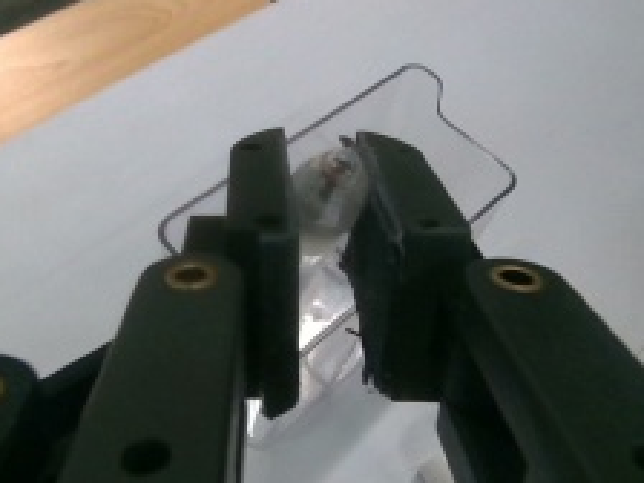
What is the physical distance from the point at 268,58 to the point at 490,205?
0.20m

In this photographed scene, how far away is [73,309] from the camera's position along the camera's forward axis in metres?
0.28

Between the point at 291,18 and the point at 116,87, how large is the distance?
0.13 metres

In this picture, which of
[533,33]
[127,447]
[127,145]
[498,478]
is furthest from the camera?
[533,33]

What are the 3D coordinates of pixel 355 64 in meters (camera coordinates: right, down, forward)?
(0.020, -0.110, 0.393)

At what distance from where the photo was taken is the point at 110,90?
0.35m

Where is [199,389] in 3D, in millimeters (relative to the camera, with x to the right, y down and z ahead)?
(-12, 15, 62)

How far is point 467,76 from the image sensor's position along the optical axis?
40.3cm

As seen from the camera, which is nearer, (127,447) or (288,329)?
(127,447)

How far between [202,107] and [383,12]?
0.499 ft

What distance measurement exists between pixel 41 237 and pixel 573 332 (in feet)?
0.91

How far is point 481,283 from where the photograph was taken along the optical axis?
0.08 m

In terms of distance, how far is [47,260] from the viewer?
0.947ft

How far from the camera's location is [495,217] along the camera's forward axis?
34.3cm

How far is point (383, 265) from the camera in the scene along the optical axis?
0.09m

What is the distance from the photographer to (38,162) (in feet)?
1.04

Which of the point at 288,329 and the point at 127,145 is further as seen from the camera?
the point at 127,145

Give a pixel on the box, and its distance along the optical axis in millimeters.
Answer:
[444,139], 259 millimeters
